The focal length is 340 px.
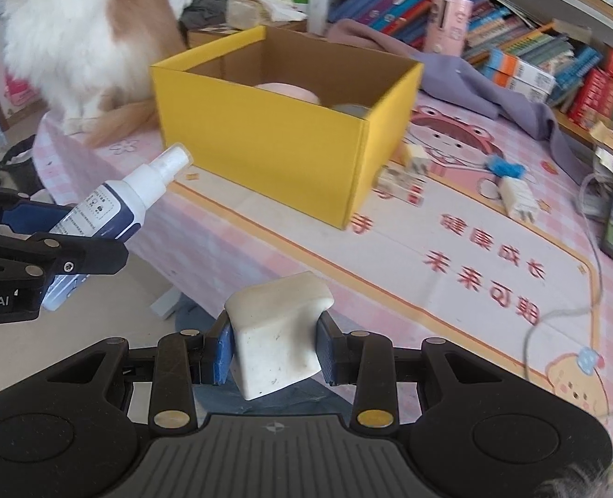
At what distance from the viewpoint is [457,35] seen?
562 millimetres

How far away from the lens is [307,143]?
28.0 centimetres

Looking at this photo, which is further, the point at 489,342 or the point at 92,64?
the point at 92,64

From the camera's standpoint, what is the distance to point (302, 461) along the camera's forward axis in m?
0.048

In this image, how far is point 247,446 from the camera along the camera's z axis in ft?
0.166

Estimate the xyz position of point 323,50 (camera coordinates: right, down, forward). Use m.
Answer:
(0.029, -0.272, 0.422)

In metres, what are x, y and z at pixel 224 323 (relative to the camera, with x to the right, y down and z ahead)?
(-0.029, 0.027, 0.122)

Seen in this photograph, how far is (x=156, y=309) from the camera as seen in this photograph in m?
1.031

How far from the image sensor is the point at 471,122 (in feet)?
1.762

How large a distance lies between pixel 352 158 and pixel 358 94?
219 mm

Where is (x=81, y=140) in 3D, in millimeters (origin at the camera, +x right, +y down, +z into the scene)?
(-319, -154, 401)

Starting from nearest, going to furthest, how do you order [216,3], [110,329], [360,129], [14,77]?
[360,129] < [14,77] < [216,3] < [110,329]

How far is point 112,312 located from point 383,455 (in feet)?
3.832

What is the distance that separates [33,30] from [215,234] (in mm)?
342

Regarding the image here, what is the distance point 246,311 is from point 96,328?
42.53 inches

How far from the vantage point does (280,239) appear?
0.319 metres

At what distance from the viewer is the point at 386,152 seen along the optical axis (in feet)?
1.238

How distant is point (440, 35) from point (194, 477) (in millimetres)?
767

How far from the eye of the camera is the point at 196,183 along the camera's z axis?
36.1cm

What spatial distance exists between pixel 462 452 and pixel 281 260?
26.2 cm

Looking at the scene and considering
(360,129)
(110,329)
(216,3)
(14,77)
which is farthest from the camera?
(110,329)

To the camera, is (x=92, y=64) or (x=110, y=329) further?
(x=110, y=329)

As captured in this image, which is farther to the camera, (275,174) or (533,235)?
(533,235)
